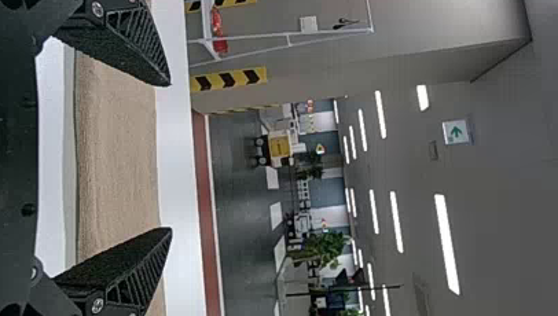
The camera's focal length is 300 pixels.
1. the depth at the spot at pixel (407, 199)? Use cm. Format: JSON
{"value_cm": 535}
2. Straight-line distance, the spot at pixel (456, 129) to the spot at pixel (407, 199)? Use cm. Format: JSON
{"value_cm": 272}
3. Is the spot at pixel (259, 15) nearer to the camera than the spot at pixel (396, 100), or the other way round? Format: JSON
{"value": "spot at pixel (259, 15)"}
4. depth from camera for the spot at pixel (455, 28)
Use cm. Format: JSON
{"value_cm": 207}
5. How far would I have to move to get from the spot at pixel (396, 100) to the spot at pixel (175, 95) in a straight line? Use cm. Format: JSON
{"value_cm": 534}
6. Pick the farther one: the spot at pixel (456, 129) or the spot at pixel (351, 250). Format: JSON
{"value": "spot at pixel (351, 250)"}
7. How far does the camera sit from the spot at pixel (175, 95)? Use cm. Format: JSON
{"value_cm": 61}
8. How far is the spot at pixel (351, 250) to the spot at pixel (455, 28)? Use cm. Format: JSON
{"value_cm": 717}
